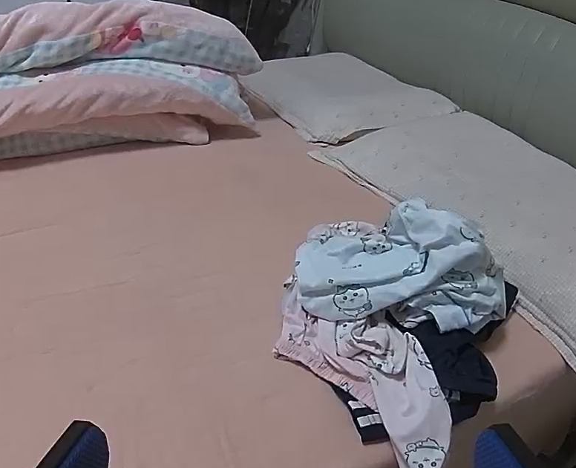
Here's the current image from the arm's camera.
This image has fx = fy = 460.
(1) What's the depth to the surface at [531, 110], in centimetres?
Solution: Its depth is about 90.3 centimetres.
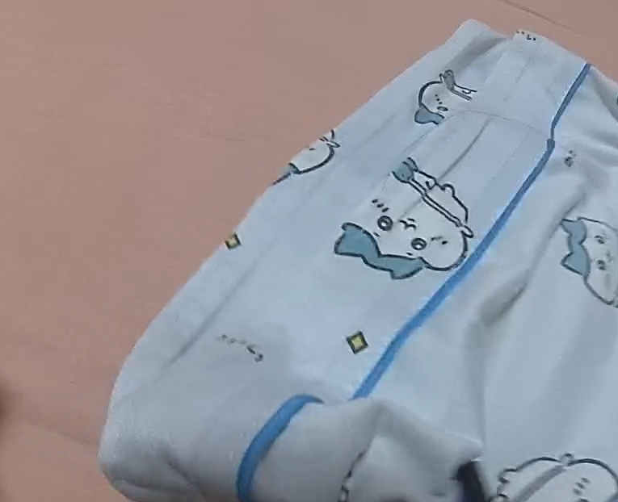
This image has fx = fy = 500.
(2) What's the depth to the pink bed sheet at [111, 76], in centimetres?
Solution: Its depth is about 16.6 centimetres.
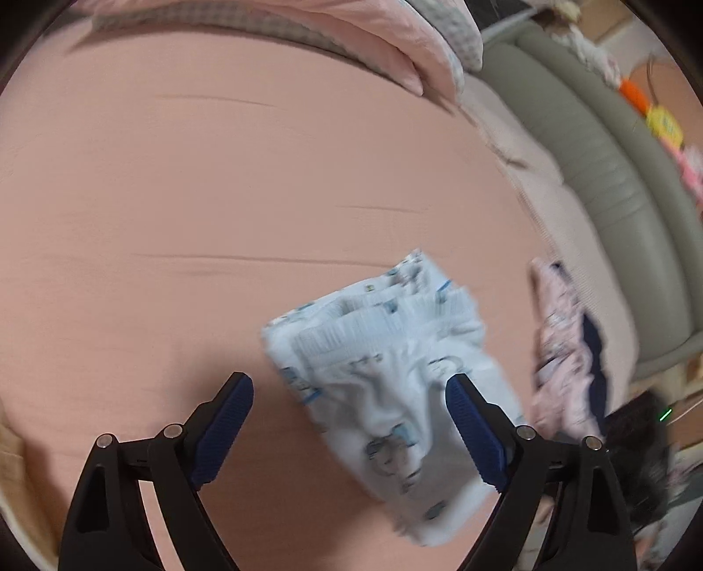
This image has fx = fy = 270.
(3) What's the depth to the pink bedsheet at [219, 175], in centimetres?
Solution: Its depth is about 17.5 centimetres.
